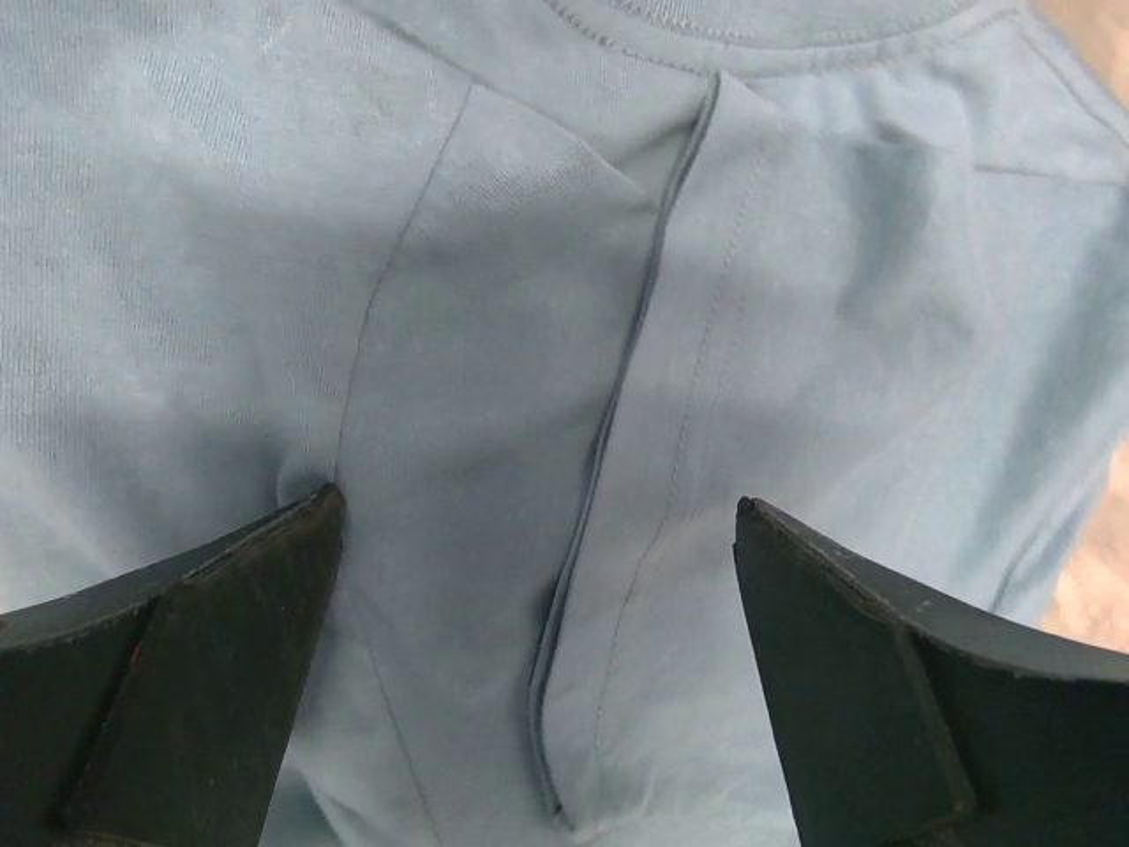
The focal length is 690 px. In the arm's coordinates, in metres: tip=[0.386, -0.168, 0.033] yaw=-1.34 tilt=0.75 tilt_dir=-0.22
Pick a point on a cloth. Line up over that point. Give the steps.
Cloth: pixel (558, 277)
Spot straight below the gripper: (494, 471)
Error right in the image ≈ 0.018 m
Error up in the image ≈ 0.048 m
Image right, in the arm's axes = (cos(yaw), sin(yaw)) = (cos(-1.34), sin(-1.34)) = (0.229, -0.973)
Image up, in the arm's axes = (-sin(yaw), cos(yaw)) = (0.973, 0.229)
Move = error right × image right + error up × image up = 0.018 × (0.229, -0.973) + 0.048 × (0.973, 0.229) = (0.051, -0.007) m
New position = tip + move = (0.386, -0.168) + (0.051, -0.007) = (0.437, -0.175) m
Distance to move = √(0.051² + (-0.007)²) = 0.051 m
Lined up to begin with (within 0.02 m)? 0.051 ≥ 0.02, so no
